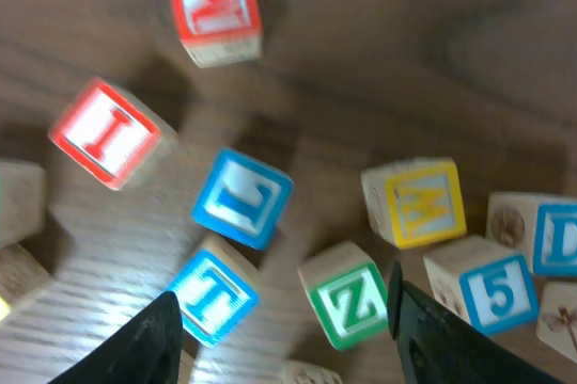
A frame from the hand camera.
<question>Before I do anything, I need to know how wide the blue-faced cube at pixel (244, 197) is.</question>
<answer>~3.1 centimetres.</answer>
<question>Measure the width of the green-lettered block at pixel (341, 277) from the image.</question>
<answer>~3.0 centimetres.</answer>
